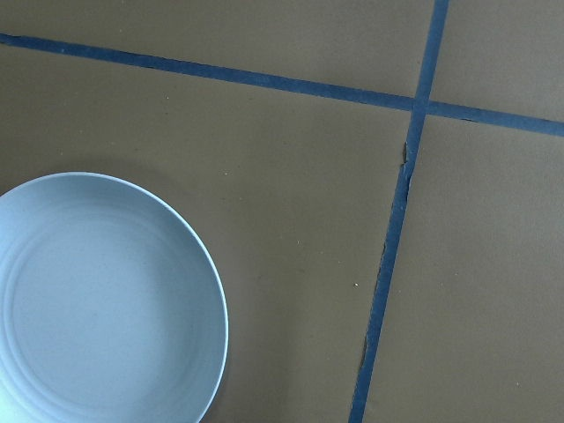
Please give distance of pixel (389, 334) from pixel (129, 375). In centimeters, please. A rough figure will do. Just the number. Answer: 21
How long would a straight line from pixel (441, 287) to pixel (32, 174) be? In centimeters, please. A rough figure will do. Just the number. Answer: 34
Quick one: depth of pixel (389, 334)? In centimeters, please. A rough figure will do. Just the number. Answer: 31
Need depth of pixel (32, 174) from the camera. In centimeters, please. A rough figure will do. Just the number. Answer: 34
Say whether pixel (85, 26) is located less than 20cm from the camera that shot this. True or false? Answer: false
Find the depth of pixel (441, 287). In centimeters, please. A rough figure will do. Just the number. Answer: 31
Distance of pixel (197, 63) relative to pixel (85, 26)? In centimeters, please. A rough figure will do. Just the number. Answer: 10
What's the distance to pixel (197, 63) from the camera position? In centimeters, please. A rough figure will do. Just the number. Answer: 32
